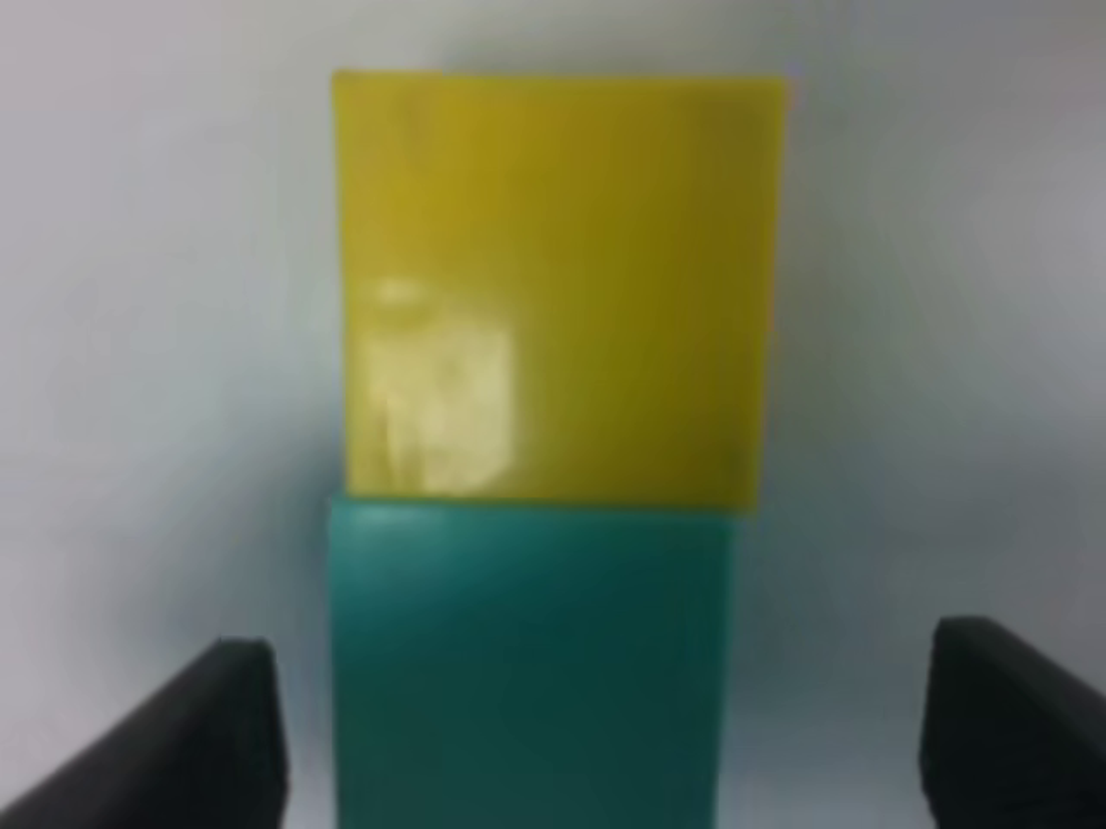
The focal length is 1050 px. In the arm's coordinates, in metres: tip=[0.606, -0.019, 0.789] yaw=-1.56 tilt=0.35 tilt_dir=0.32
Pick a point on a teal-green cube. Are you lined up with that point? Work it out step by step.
Teal-green cube: pixel (527, 667)
Where the gripper would land: (578, 677)
Error right in the image ≈ -0.004 m
Error up in the image ≈ 0.004 m
Image right, in the arm's axes = (cos(yaw), sin(yaw)) = (cos(-1.56), sin(-1.56)) = (0.011, -1.000)
Image up, in the arm's axes = (-sin(yaw), cos(yaw)) = (1.000, 0.011)
Move = error right * image right + error up * image up = -0.004 * (0.011, -1.000) + 0.004 * (1.000, 0.011) = (0.004, 0.004) m
Target = tip + move = (0.606, -0.019) + (0.004, 0.004) = (0.610, -0.015) m
Length of the move = sqrt(0.004^2 + 0.004^2) = 0.006 m
Lined up (within 0.02 m)? 0.006 < 0.02, so yes
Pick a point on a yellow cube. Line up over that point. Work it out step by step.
Yellow cube: pixel (562, 287)
Where the gripper would land: (578, 677)
Error right in the image ≈ -0.001 m
Error up in the image ≈ 0.043 m
Image right, in the arm's axes = (cos(yaw), sin(yaw)) = (cos(-1.56), sin(-1.56)) = (0.011, -1.000)
Image up, in the arm's axes = (-sin(yaw), cos(yaw)) = (1.000, 0.011)
Move = error right * image right + error up * image up = -0.001 * (0.011, -1.000) + 0.043 * (1.000, 0.011) = (0.043, 0.001) m
Target = tip + move = (0.606, -0.019) + (0.043, 0.001) = (0.649, -0.018) m
Length of the move = sqrt(0.043^2 + 0.001^2) = 0.043 m
Already lined up (within 0.02 m)? 0.043 >= 0.02, so no
